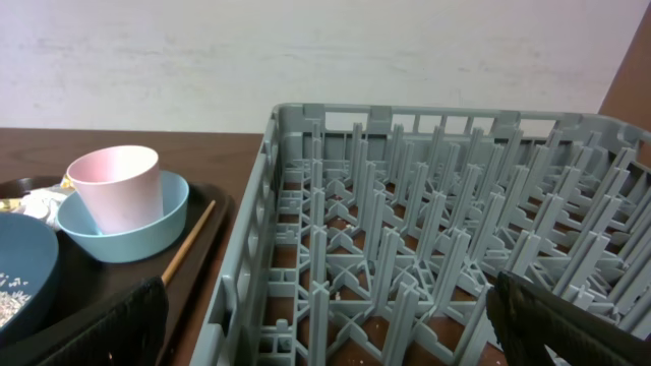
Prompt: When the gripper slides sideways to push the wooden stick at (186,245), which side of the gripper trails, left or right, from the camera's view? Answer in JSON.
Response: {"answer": "right"}

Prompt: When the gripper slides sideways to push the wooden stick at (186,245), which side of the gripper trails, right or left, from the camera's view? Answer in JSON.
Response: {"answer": "right"}

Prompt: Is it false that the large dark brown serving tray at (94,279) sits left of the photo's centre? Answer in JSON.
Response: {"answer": "no"}

